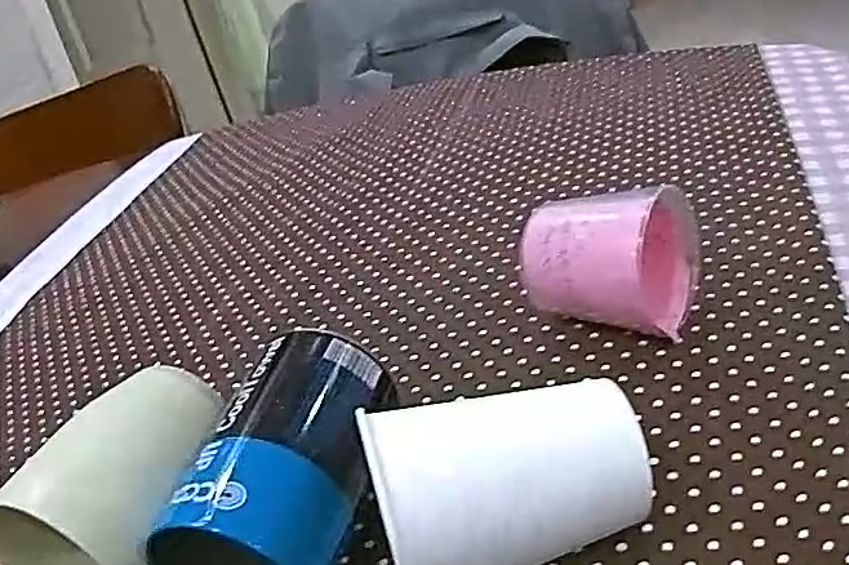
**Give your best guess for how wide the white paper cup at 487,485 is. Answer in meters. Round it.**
0.06 m

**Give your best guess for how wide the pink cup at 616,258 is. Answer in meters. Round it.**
0.06 m

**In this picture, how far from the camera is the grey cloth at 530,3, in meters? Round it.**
0.92 m

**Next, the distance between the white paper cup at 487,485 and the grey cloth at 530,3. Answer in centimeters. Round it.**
85 cm

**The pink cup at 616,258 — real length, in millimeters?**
84 mm

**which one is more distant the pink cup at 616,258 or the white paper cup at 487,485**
the pink cup

